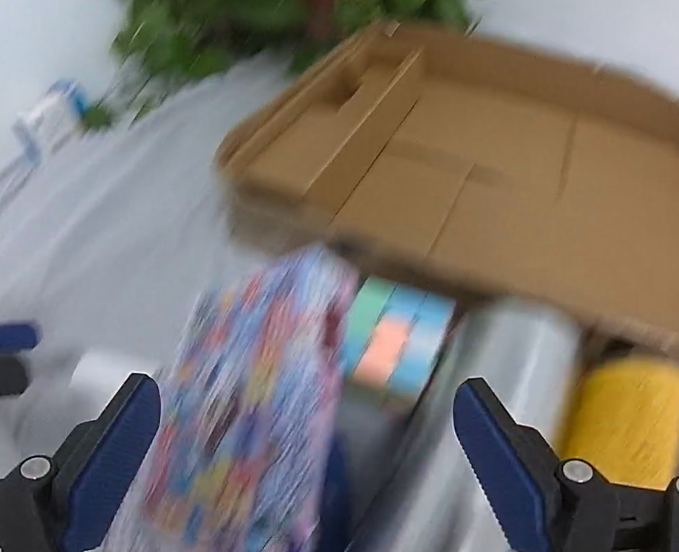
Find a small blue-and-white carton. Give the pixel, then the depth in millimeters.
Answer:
(50, 119), 501 millimeters

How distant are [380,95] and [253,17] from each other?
254 mm

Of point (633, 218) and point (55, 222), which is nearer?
point (633, 218)

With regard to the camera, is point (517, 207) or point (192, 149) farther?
point (192, 149)

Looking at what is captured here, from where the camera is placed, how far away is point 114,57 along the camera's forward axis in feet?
1.971

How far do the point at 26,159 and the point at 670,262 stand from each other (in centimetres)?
81.5

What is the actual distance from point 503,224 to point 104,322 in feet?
1.114

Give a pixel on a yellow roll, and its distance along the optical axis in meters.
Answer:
(625, 421), 0.159 meters

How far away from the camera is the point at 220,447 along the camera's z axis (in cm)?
16.1

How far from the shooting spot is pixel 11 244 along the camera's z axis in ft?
1.331

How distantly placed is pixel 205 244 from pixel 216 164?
7.4cm

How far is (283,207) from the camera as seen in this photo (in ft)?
1.054

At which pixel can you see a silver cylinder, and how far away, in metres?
(445,476), 0.158 metres

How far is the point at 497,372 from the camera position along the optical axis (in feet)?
0.604

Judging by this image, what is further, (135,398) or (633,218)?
(633,218)

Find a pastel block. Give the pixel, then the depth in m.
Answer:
[394, 336], 0.231 m

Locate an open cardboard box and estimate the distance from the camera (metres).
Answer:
[513, 182], 0.370 metres

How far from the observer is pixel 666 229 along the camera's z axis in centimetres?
31.8

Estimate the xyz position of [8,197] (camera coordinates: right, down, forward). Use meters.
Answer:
(-0.455, -0.106, 0.467)

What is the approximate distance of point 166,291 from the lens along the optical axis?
1.104 ft

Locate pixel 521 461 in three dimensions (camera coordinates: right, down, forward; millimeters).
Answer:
(37, 37, 76)

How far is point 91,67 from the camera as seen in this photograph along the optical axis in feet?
1.887
